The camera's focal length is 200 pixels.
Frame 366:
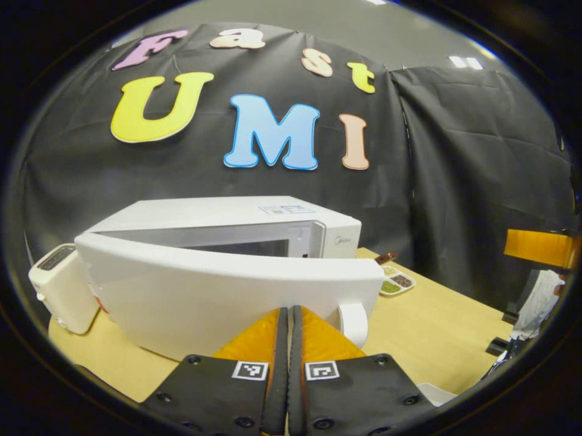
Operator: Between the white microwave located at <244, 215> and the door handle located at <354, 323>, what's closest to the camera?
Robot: door handle
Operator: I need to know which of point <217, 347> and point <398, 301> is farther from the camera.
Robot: point <398, 301>
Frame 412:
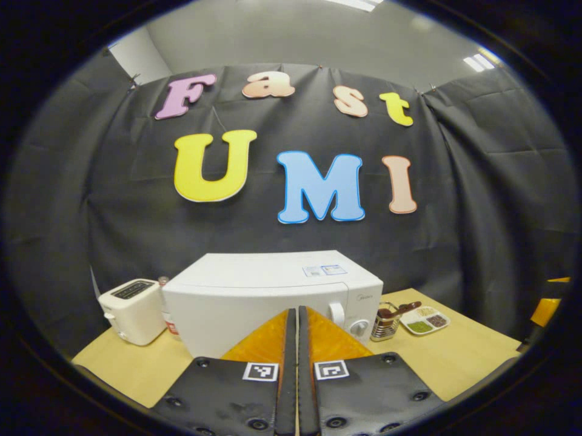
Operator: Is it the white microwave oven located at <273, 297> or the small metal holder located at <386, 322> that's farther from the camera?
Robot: small metal holder
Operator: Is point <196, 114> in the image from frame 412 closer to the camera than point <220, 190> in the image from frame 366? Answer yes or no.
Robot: No.
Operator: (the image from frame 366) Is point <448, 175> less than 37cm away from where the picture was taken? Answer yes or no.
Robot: No.
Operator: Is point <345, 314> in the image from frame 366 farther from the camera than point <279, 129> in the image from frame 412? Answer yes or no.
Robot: No.
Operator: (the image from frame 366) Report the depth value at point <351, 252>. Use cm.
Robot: 32.0
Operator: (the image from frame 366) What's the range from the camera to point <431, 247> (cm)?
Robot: 82.3
